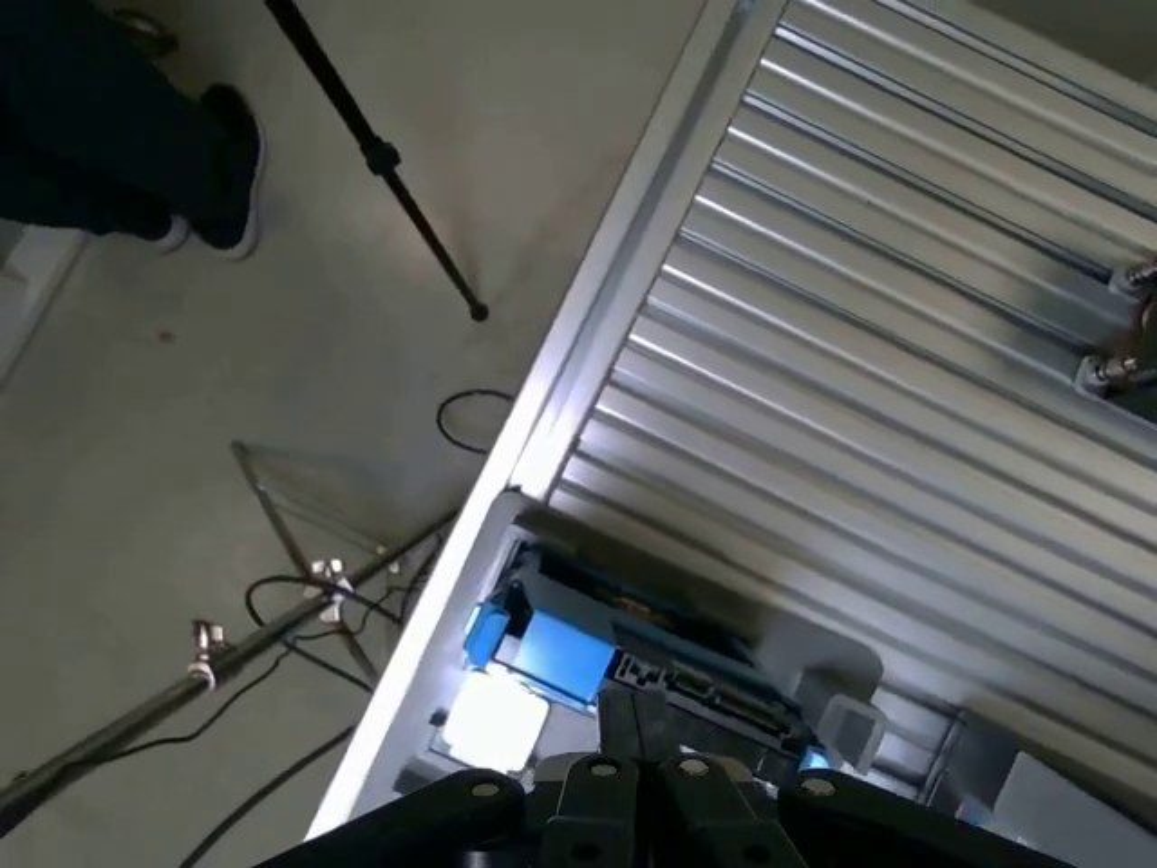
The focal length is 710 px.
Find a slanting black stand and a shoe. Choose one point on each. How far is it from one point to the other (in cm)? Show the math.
Slanting black stand: at (384, 158), depth ≈ 75.3 cm
Shoe: at (230, 234), depth ≈ 117.3 cm
Gap in the image plane ≈ 37.3 cm
Depth gap = 117.3 - 75.3 = 42.0 cm
Total distance = √(gap in the image plane² + depth gap²) = √(37.3² + 42.0²) = 56.2 cm
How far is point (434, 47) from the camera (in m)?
1.221
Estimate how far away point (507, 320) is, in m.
1.200
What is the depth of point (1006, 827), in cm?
31.4
